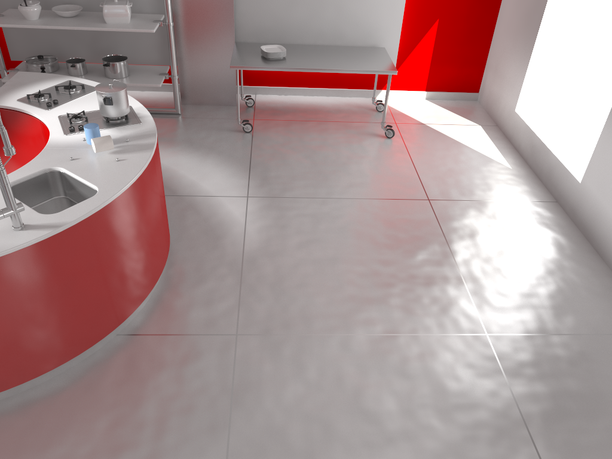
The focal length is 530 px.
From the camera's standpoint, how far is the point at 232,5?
517 centimetres

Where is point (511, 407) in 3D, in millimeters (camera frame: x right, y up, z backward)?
(1081, -934, -2784)

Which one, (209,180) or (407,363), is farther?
(209,180)

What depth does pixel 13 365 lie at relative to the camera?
8.38 ft

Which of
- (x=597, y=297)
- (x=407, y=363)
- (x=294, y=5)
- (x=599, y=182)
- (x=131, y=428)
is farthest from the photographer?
(x=294, y=5)

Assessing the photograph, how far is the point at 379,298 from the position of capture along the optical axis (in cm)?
341

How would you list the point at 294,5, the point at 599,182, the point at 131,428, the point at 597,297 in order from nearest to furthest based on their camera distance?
the point at 131,428
the point at 597,297
the point at 599,182
the point at 294,5

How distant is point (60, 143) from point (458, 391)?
103 inches

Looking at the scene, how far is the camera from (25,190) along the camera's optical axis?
9.08 feet

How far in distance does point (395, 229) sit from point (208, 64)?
282 cm

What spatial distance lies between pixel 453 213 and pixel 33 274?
10.1 ft

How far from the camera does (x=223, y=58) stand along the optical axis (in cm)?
547

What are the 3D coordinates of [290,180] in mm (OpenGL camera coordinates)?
(-136, 418, -4553)

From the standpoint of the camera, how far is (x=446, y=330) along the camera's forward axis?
321cm

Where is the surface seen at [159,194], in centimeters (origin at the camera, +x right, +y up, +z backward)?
(-89, 21, -320)

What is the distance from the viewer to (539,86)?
203 inches

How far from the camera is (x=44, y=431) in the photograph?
8.33 ft

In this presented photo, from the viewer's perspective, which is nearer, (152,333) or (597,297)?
(152,333)

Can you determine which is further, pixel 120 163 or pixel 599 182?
pixel 599 182

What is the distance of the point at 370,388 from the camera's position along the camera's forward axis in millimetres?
2835

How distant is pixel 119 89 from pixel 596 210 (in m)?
3.44

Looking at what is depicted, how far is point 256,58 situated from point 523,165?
2706mm

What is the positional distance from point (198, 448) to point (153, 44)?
14.0 feet
